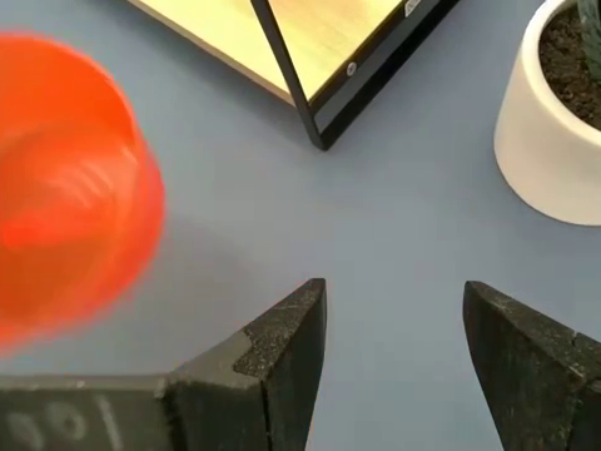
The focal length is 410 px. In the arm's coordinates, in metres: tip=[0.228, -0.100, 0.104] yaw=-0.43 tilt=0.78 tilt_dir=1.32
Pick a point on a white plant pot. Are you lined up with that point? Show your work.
White plant pot: pixel (592, 177)
Spot straight below the gripper: (416, 348)
Gap right in the image ≈ 0.080 m
Gap up in the image ≈ 0.064 m
Image right, in the arm's axes = (cos(yaw), sin(yaw)) = (cos(-0.43), sin(-0.43)) = (0.909, -0.417)
Image up, in the arm's axes = (-sin(yaw), cos(yaw)) = (0.417, 0.909)
Move = gap right × image right + gap up × image up = 0.080 × (0.909, -0.417) + 0.064 × (0.417, 0.909) = (0.099, 0.025) m
Target = tip + move = (0.228, -0.100) + (0.099, 0.025) = (0.327, -0.075) m
Length of the move = √(0.099² + 0.025²) = 0.102 m
Lined up (within 0.02 m)? 0.102 ≥ 0.02, so no
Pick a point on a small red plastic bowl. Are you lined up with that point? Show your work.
Small red plastic bowl: pixel (60, 196)
Spot straight below the gripper: (416, 348)
Gap right in the image ≈ -0.132 m
Gap up in the image ≈ 0.047 m
Image right, in the arm's axes = (cos(yaw), sin(yaw)) = (cos(-0.43), sin(-0.43)) = (0.909, -0.417)
Image up, in the arm's axes = (-sin(yaw), cos(yaw)) = (0.417, 0.909)
Move = gap right × image right + gap up × image up = -0.132 × (0.909, -0.417) + 0.047 × (0.417, 0.909) = (-0.100, 0.098) m
Target = tip + move = (0.228, -0.100) + (-0.100, 0.098) = (0.128, -0.002) m
Length of the move = √((-0.100)² + 0.098²) = 0.140 m
Lined up (within 0.02 m)? 0.140 ≥ 0.02, so no
